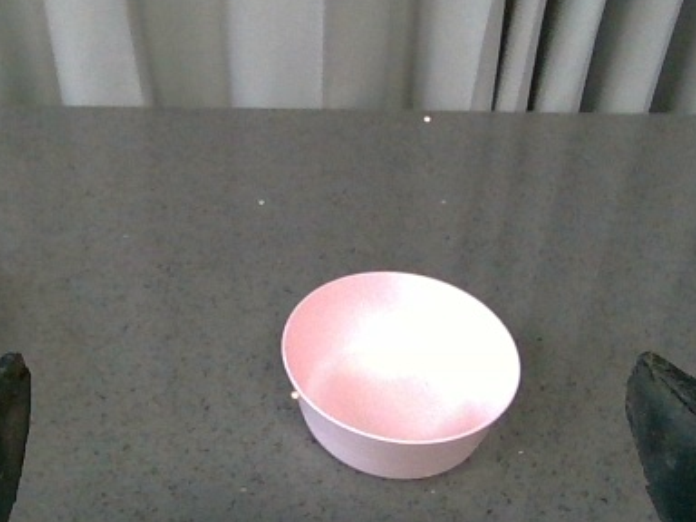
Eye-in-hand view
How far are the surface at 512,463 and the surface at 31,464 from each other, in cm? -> 25.0 centimetres
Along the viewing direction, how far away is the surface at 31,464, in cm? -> 36.3 centimetres
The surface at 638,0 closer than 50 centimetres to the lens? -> No
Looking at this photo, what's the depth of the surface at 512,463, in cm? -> 39.6 centimetres
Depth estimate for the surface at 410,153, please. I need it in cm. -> 67.4 centimetres
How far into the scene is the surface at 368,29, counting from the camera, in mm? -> 673 millimetres
